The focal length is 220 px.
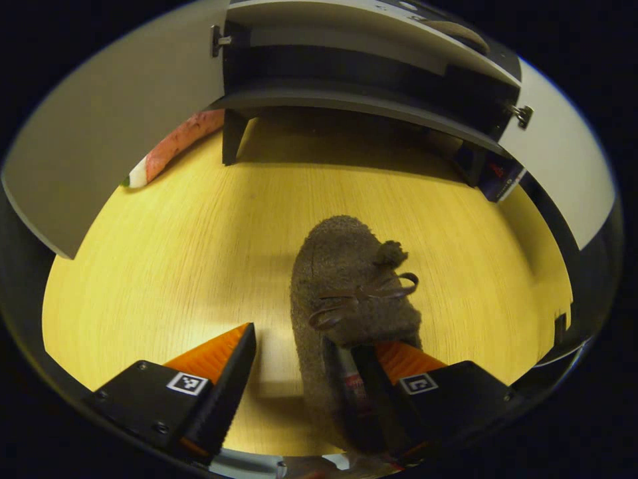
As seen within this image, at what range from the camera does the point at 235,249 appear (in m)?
0.218

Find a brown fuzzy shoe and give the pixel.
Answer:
(343, 279)

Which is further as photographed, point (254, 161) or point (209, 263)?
point (254, 161)

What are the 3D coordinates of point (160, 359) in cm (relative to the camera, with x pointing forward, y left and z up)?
(13.2, 15.2, -13.4)

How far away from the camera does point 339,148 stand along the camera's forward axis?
14.02 inches

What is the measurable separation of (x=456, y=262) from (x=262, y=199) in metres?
0.275

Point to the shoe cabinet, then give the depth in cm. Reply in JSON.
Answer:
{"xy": [343, 100], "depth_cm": 22.1}

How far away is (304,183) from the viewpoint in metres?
0.288

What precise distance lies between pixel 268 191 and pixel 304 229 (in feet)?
0.276

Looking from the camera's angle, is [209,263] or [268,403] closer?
[268,403]

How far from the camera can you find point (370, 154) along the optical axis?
1.176 feet

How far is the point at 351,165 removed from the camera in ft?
1.074

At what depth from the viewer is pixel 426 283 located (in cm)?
22.0

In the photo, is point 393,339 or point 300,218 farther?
point 300,218

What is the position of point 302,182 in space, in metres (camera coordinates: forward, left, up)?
(0.289, 0.023, 0.091)

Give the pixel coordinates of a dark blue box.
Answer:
(500, 176)

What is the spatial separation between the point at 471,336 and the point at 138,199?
20.43 inches

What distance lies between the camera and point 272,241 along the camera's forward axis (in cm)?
22.9

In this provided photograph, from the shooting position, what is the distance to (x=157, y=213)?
23.3cm

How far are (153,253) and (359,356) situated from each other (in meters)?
0.250
